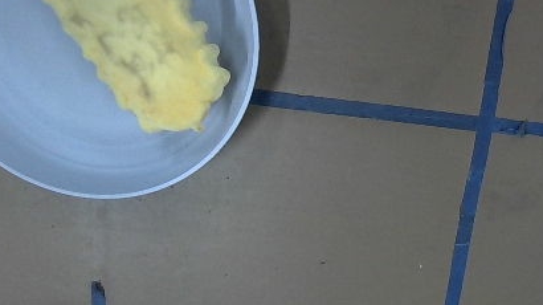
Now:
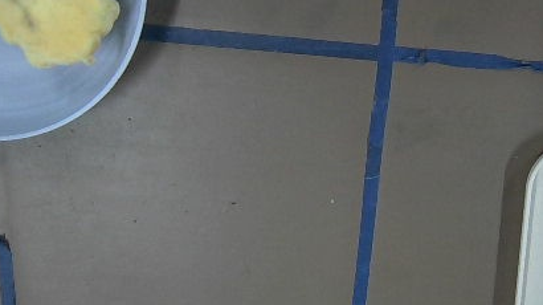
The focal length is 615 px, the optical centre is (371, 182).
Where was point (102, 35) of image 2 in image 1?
[212, 102]
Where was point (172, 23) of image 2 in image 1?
[276, 88]
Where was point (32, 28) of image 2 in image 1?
[148, 98]
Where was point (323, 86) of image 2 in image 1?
[420, 154]
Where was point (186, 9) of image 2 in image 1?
[290, 76]
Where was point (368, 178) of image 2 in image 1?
[458, 245]
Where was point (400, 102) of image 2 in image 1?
[496, 173]
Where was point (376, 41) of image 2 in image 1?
[476, 112]
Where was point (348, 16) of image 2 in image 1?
[450, 87]
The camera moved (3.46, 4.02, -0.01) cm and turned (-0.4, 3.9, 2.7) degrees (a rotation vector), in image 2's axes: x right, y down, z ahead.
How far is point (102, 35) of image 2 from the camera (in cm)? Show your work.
Same point in image 1: (212, 102)
Lens distortion: small
Corrected for the turn = (212, 102) rotated by (0.4, -3.9, -2.7) degrees = (163, 105)
Parallax in y = 105 − 35 = 70 px
Pixels from centre = 105 − 182 = -77 px
Depth = (focal length × move down − pixels from centre × move ahead) ÷ parallax = (615 × 4.02 − (-77) × (-0.01)) ÷ 70 = (2472.3 − 0.77) ÷ 70 = 2471.53 ÷ 70 = 35.3 cm
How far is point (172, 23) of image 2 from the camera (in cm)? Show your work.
Same point in image 1: (276, 88)
Lens distortion: small
Corrected for the turn = (276, 88) rotated by (0.4, -3.9, -2.7) degrees = (228, 88)
Parallax in y = 88 − 23 = 65 px
Pixels from centre = 88 − 182 = -94 px
Depth = (focal length × move down − pixels from centre × move ahead) ÷ parallax = (615 × 4.02 − (-94) × (-0.01)) ÷ 65 = (2472.3 − 0.94) ÷ 65 = 2471.36 ÷ 65 = 38.0 cm
